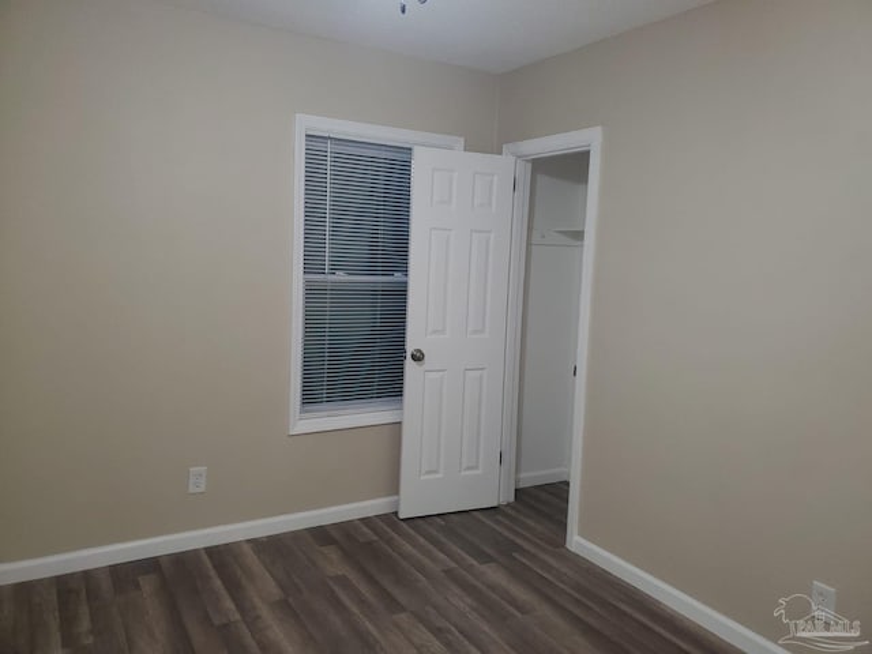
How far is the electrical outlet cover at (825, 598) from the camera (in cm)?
231.8
